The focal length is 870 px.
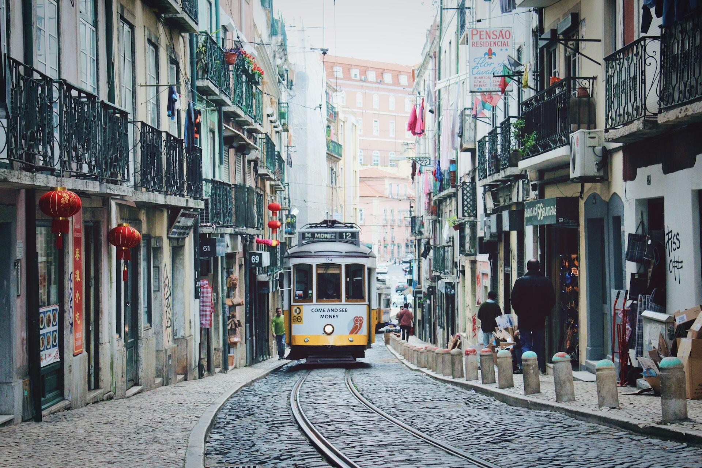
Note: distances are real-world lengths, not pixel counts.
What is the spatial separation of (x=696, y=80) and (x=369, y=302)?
581 inches

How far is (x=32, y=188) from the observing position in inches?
393

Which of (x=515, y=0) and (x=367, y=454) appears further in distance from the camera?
(x=515, y=0)

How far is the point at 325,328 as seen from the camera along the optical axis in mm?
23047

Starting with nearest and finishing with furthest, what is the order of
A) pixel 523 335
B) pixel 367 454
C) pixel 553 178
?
pixel 367 454, pixel 523 335, pixel 553 178

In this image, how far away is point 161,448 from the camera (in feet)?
29.6

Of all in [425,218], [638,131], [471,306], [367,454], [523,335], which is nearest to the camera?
[367,454]

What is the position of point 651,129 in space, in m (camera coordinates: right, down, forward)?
(3.86, -1.34, 11.15)

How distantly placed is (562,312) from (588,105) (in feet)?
14.7

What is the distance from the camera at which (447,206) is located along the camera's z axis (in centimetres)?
3991

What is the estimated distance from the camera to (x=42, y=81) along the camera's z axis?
9.70 meters

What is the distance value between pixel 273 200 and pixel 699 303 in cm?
3122

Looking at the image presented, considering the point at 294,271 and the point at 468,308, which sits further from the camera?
the point at 468,308

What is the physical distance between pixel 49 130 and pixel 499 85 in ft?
40.5

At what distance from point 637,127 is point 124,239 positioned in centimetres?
767

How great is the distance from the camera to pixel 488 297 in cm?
1950

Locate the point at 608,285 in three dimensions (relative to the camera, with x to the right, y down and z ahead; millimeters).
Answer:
(4266, 849, 14359)

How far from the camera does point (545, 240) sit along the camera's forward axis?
57.9ft

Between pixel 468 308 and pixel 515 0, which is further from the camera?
pixel 468 308

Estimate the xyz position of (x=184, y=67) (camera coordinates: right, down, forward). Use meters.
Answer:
(-3.84, -3.85, 20.05)

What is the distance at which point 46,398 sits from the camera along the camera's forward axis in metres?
11.3

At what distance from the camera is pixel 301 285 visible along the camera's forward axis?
23375 mm

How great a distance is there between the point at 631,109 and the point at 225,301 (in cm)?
1488
